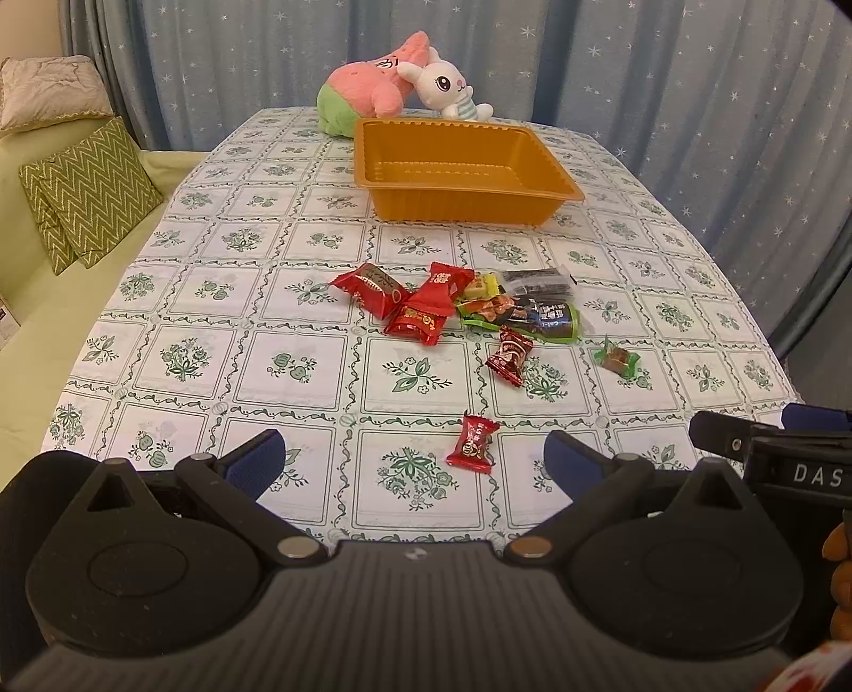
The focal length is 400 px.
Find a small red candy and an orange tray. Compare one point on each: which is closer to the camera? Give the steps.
Small red candy: at (468, 455), depth ≈ 26.3 cm
Orange tray: at (424, 169), depth ≈ 55.4 cm
Compare the depths: 26.3 < 55.4
Answer: small red candy
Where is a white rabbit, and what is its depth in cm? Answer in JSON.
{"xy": [439, 82], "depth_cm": 58.2}
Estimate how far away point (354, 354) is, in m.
0.327
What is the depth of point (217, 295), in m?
0.359
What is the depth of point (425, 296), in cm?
35.1
